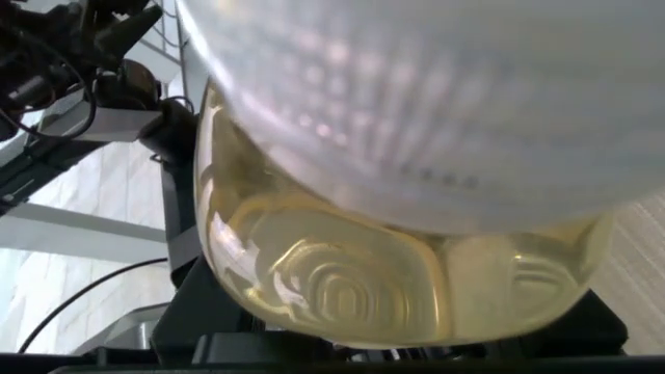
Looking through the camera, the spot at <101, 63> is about 368 mm away.
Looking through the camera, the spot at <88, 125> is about 374 mm away.
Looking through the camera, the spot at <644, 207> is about 259 mm away.
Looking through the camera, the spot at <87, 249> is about 1353 mm away.
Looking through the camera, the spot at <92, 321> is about 1710 mm away.
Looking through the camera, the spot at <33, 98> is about 375 mm away.
